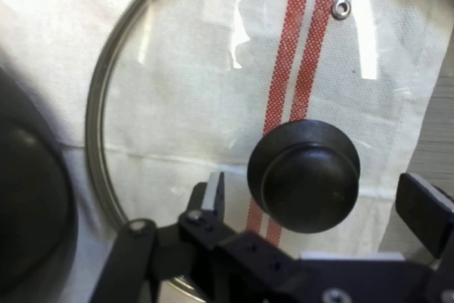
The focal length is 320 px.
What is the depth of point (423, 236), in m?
0.138
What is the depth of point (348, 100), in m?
0.188
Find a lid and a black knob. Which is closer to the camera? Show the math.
Lid: pixel (225, 64), depth ≈ 18.3 cm
Black knob: pixel (303, 166), depth ≈ 14.9 cm
Comparison: 14.9 < 18.3
Answer: black knob
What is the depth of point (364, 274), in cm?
9.0
